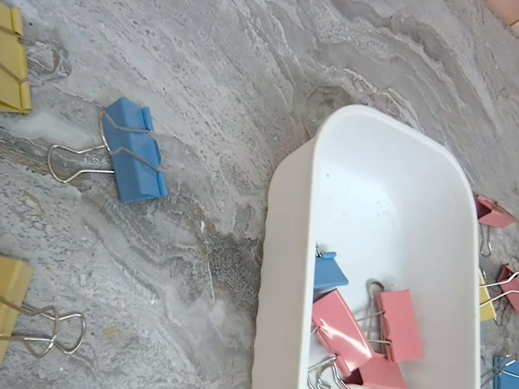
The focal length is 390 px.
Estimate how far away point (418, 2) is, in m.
0.398
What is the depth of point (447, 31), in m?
0.422
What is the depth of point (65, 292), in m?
0.204
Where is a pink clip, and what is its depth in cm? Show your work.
Location: (341, 333)
Edges: (319, 299), (359, 367)
Span in pixels = √((359 − 319)² + (367 − 299)²) = 79 px
True span ≈ 5.1 cm
Distance from the camera = focal length × true span ÷ span in pixels = 390 × 5.1 ÷ 79 = 25.2 cm
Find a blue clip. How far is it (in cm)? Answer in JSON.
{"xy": [512, 387], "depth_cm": 39.0}
